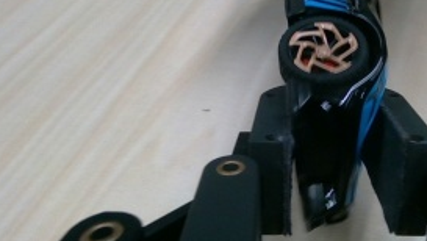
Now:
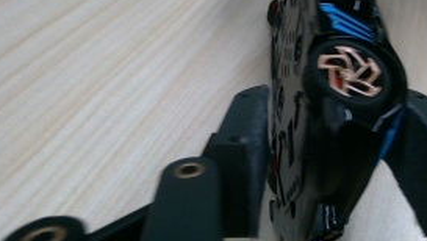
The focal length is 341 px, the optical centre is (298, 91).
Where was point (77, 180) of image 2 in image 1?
[37, 191]
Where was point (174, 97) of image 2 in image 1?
[126, 104]
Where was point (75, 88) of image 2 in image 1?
[41, 105]
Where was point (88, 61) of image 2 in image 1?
[53, 79]
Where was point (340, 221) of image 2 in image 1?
on the gripper
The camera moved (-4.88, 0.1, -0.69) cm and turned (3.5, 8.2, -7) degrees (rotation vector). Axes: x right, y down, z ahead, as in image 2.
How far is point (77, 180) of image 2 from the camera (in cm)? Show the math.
Match in image 1: (37, 191)
Lens distortion: small
Without the rotation = (37, 191) rotated by (-3.5, -8.2, 7) degrees = (-71, 188)
Disparity in x = -71 - 77 = -148 px
Pixels from centre = -71 - 298 = -369 px
Depth = (focal length * move right - pixels from centre * move ahead) / disparity = (341 * (-4.88) - (-369) * (-0.69)) / (-148) = (-1664.08 - 254.61) / (-148) = -1918.69 / (-148) = 13.0 cm
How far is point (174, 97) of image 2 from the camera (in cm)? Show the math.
Match in image 1: (126, 104)
Lens distortion: small
Without the rotation = (126, 104) rotated by (-3.5, -8.2, 7) degrees = (57, 101)
Disparity in x = 57 - 174 = -117 px
Pixels from centre = 57 - 298 = -241 px
Depth = (focal length * move right - pixels from centre * move ahead) / disparity = (341 * (-4.88) - (-241) * (-0.69)) / (-117) = (-1664.08 - 166.29) / (-117) = -1830.37 / (-117) = 15.6 cm
